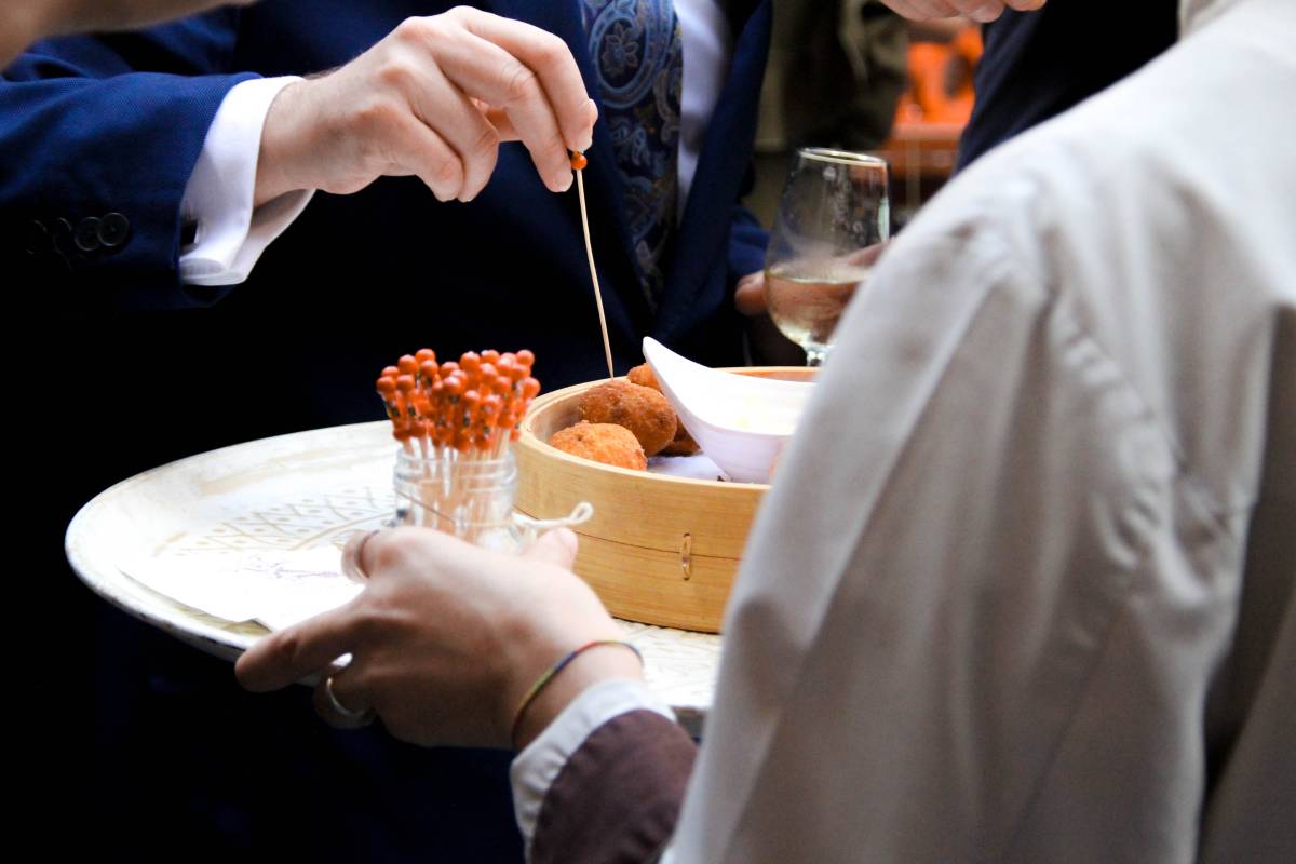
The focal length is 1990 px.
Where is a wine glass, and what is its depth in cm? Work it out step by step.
Pixel: (824, 244)
Opposite edges: (806, 363), (848, 153)
Size in pixels = √((848 − 806)² + (363 − 153)²) = 214 px
Physical size ≈ 12.1 cm
Distance = focal length × physical size ÷ size in pixels = 1990 × 12.1 ÷ 214 = 112.5 cm
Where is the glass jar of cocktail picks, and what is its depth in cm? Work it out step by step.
Pixel: (462, 444)
Opposite edges: (429, 349), (491, 548)
Size in pixels = √((491 − 429)² + (548 − 349)²) = 208 px
Physical size ≈ 8.9 cm
Distance = focal length × physical size ÷ size in pixels = 1990 × 8.9 ÷ 208 = 85.1 cm
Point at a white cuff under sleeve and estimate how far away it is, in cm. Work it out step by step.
Pixel: (234, 190)
Opposite edges: (216, 284), (255, 79)
Size in pixels = √((255 − 216)² + (284 − 79)²) = 209 px
Physical size ≈ 10.9 cm
Distance = focal length × physical size ÷ size in pixels = 1990 × 10.9 ÷ 209 = 103.8 cm
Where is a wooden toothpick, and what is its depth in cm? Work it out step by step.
Pixel: (590, 254)
Opposite edges: (577, 153), (610, 376)
Size in pixels = √((610 − 577)² + (376 − 153)²) = 225 px
Physical size ≈ 11.7 cm
Distance = focal length × physical size ÷ size in pixels = 1990 × 11.7 ÷ 225 = 103.5 cm
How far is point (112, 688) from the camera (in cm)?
116.8
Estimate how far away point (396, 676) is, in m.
0.76
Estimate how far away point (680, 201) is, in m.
1.32
